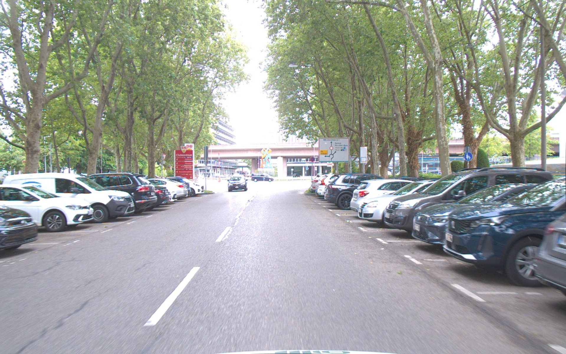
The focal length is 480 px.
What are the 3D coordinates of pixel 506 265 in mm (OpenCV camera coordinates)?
(3301, 1316, 7191)

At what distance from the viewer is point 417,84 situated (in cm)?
5377

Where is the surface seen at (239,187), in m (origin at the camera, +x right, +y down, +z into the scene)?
(-4.63, 1.19, 45.92)

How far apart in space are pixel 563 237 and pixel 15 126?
38378 millimetres

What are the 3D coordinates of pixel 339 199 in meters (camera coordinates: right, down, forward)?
(2.43, 1.12, 22.27)

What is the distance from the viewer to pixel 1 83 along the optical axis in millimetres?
40286

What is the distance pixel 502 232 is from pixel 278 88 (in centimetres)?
3629

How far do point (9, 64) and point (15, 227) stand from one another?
38.4 meters

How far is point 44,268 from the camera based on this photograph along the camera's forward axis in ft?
27.1

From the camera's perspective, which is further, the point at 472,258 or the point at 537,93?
the point at 537,93

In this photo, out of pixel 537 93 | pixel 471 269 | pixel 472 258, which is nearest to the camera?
pixel 472 258

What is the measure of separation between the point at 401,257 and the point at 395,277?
1.82 meters

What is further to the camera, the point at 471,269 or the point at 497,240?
the point at 471,269

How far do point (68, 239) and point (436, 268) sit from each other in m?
9.21

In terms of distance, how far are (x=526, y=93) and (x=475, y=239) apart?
3100cm

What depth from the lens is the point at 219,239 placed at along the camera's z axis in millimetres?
11284

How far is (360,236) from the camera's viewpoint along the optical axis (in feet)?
40.1

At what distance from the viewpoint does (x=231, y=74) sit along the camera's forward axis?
53.8 m

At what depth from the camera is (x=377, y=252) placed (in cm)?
971

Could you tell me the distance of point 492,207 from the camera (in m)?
7.46

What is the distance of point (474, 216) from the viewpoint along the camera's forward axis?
24.0 ft

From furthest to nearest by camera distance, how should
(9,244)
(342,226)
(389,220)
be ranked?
1. (342,226)
2. (389,220)
3. (9,244)
